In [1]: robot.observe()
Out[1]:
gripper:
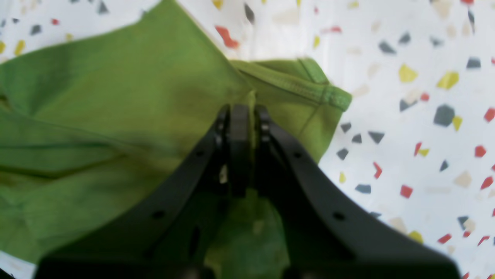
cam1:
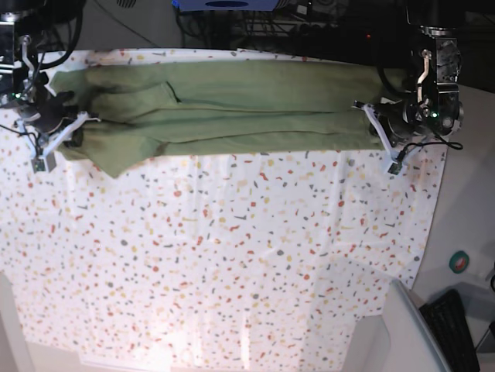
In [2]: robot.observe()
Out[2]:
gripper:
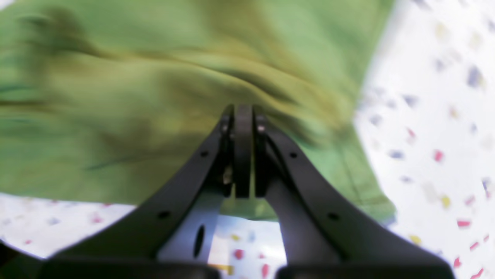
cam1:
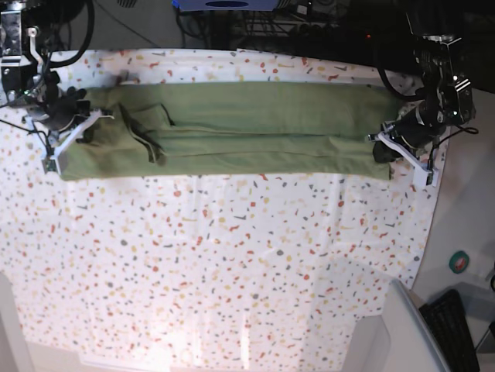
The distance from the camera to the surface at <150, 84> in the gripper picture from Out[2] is 140mm.
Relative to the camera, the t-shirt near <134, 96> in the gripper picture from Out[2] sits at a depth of 142mm.
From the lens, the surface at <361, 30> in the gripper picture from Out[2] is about 135mm away.
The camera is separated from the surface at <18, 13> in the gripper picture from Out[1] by 152mm.
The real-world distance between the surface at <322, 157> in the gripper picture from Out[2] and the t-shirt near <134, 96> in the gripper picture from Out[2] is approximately 132mm.
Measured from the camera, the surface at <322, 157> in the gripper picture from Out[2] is 143mm away.
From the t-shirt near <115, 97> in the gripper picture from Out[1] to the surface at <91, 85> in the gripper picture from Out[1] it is 19mm.
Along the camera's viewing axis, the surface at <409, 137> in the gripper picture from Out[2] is 149mm out.
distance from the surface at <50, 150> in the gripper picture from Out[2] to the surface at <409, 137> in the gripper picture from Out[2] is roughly 264mm
